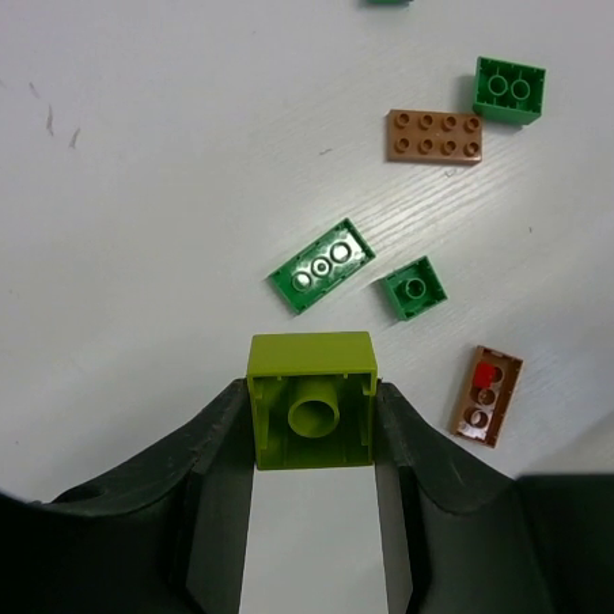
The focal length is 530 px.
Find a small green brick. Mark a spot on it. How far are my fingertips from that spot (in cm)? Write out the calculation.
Where the fingertips would meet: at (315, 392), depth ~ 14.9 cm
Small green brick: at (507, 88), depth ~ 34.9 cm
Ahead = object depth - fingertip depth = 34.9 - 14.9 = 20.0 cm
Right of the fingertips ~ 11.8 cm
Down from the fingertips ~ -17.5 cm
Total distance = sqrt(ahead**2 + right**2 + down**2) = sqrt(20.0**2 + 11.8**2 + (-17.5)**2) = 29.1 cm
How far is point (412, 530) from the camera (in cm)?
6.7
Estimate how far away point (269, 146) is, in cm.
34.5
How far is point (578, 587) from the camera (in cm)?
3.0
